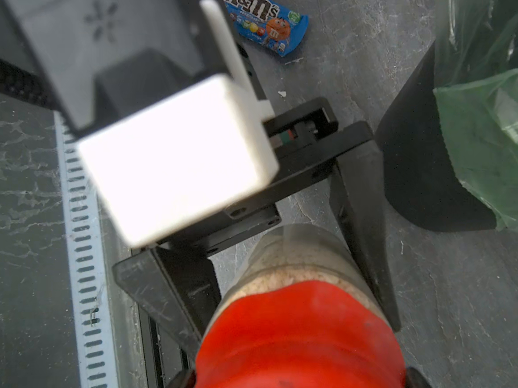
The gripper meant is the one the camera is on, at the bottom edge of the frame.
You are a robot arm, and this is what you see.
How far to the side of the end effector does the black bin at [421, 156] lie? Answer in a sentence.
Measured sideways from the fingers, the position of the black bin at [421, 156] is 4.2 inches right.
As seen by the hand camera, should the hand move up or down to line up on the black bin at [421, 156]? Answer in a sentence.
In the camera picture, the jaws need to travel toward the black bin at [421, 156] by going up.
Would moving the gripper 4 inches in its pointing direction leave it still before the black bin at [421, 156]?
Yes.
